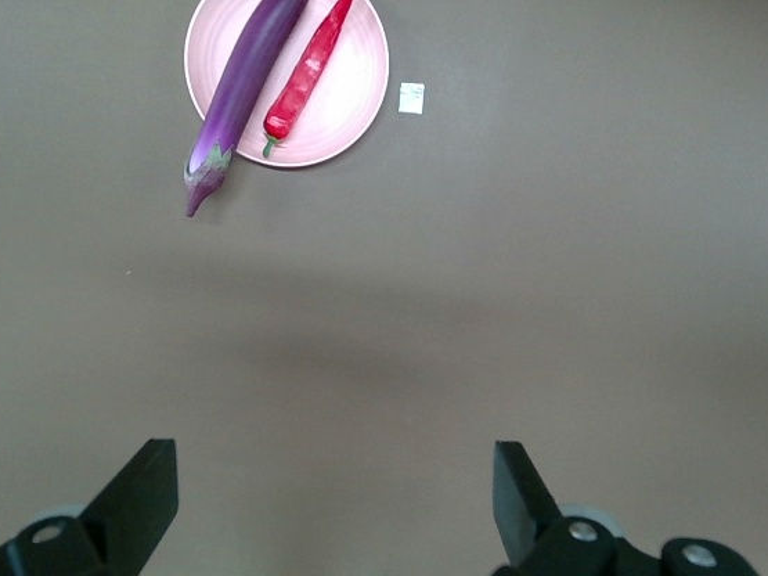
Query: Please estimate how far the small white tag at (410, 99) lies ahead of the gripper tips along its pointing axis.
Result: 0.402 meters.
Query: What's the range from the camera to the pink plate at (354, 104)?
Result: 0.541 meters.
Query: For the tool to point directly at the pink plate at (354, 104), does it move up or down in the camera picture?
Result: Up.
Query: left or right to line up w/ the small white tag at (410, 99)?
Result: Right.
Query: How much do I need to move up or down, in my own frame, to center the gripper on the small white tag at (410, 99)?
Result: 0.182 meters up.
